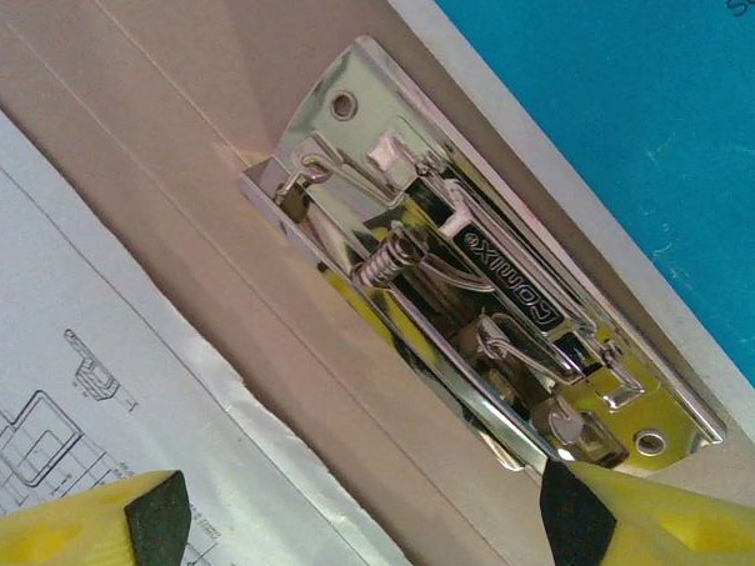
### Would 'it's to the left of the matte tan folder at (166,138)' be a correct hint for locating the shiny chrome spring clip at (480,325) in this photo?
No.

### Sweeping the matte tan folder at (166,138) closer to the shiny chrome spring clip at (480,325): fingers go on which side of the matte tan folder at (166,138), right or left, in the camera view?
Left.

